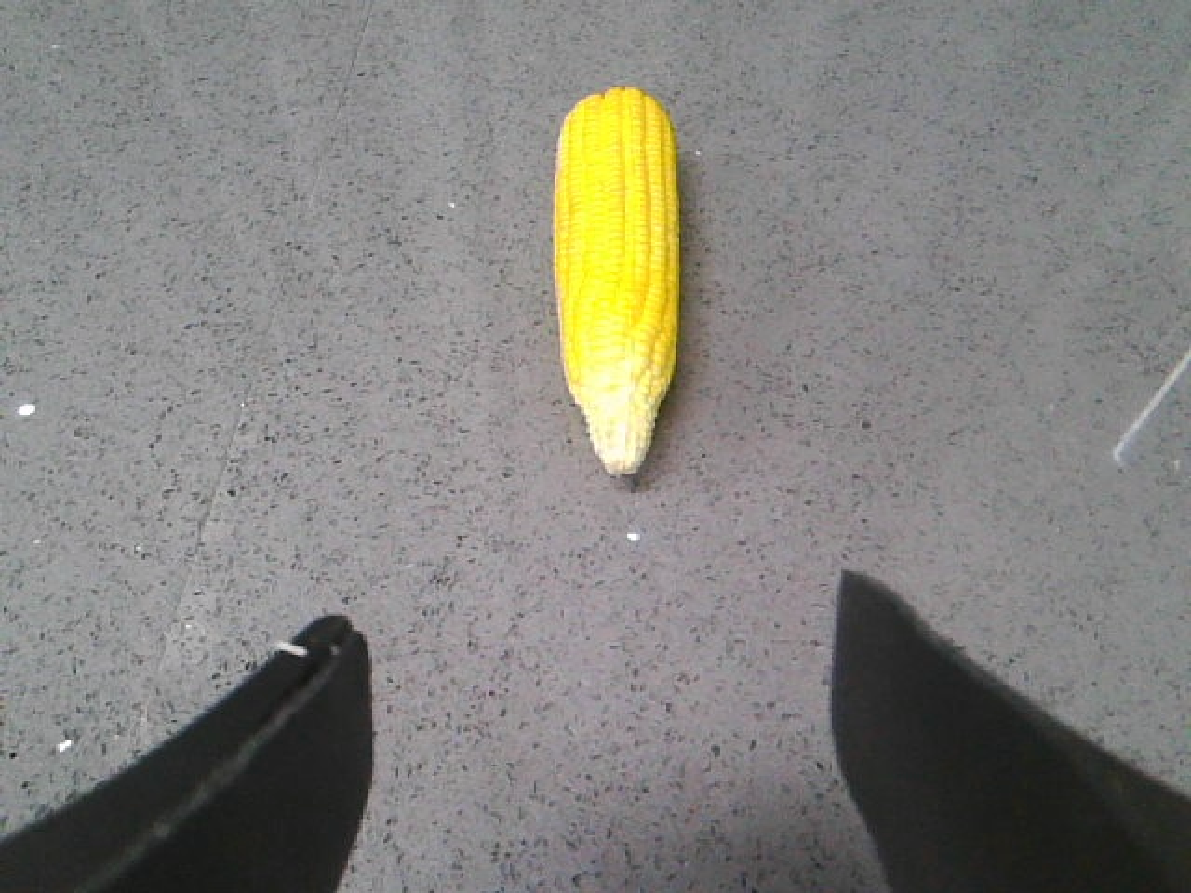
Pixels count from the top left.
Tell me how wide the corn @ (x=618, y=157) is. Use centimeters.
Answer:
4.6 centimeters
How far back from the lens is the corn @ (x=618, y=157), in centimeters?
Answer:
36.7 centimeters
